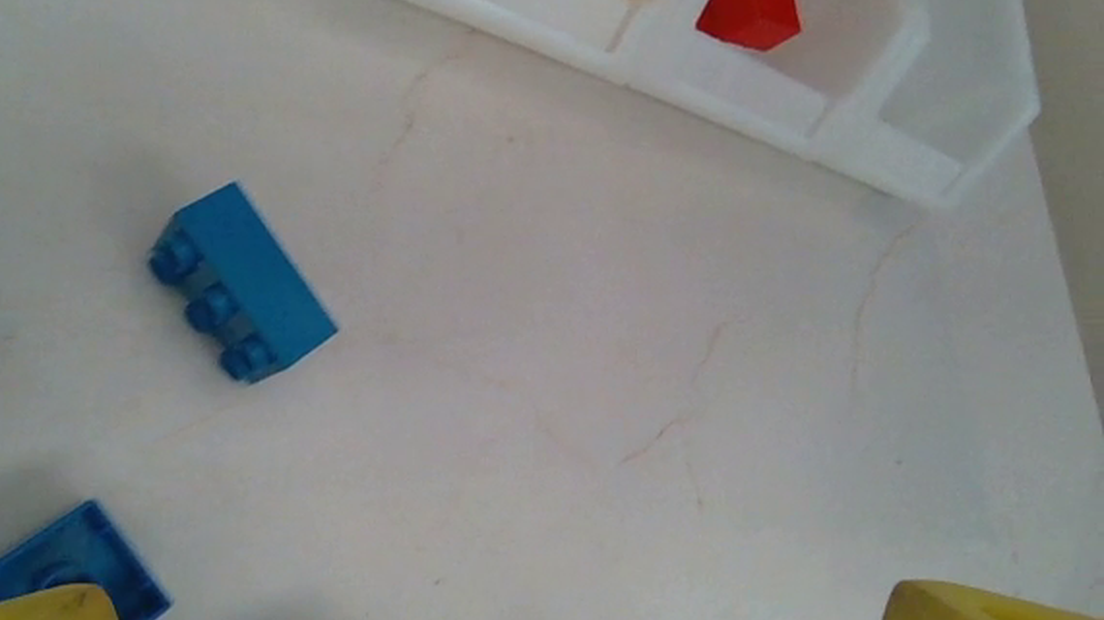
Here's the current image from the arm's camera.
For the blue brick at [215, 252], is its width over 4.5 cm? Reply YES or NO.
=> NO
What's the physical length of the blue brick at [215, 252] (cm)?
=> ~5 cm
